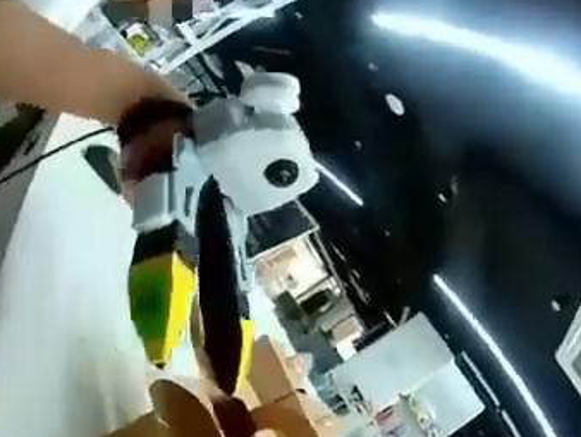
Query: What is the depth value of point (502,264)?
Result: ~2947 mm
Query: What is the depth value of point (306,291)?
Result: ~5598 mm
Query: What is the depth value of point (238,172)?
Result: ~227 mm
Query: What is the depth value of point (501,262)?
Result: ~2967 mm
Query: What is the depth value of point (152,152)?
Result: ~219 mm
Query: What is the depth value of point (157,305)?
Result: ~146 mm
